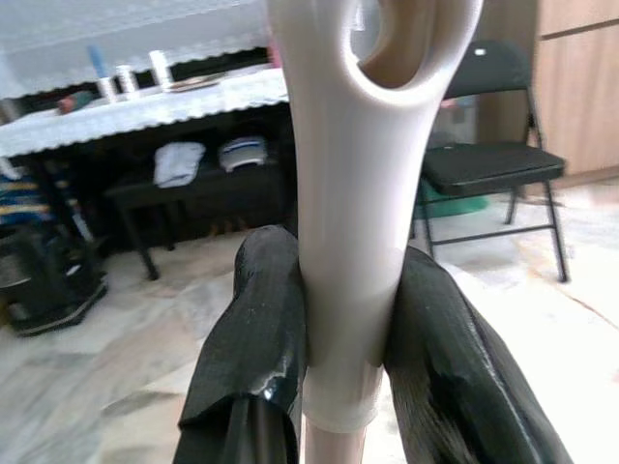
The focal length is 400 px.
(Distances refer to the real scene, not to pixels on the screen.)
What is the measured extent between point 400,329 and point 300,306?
0.069 feet

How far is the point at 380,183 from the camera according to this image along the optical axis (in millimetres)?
62

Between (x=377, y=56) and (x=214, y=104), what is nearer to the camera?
(x=377, y=56)

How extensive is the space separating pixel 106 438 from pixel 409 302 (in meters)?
1.169

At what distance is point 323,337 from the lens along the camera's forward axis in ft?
0.264

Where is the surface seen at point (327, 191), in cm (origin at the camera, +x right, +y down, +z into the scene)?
(0.3, -0.6, 6.4)

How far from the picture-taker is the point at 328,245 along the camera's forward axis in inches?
2.68

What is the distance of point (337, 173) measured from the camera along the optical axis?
0.062 m

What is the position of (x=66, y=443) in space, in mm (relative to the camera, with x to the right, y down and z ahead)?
(-618, 543, 988)

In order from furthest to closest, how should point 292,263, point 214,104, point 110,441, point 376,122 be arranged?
point 214,104
point 110,441
point 292,263
point 376,122

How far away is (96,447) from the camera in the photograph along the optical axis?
0.966 metres

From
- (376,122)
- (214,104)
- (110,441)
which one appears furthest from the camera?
(214,104)

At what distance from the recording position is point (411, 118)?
0.060m

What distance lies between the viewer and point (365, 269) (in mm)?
69

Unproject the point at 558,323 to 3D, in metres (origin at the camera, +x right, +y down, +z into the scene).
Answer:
(0.675, 0.260, 1.068)

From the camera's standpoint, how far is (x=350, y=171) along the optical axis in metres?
0.061

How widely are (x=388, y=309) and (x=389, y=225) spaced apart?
0.020 meters

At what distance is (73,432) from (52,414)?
11.6cm

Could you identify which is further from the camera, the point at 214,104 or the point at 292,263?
the point at 214,104

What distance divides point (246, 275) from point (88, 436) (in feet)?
3.907

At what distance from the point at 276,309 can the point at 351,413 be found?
4.6 cm

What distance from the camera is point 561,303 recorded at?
1.125 metres

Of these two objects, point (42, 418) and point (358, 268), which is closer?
point (358, 268)
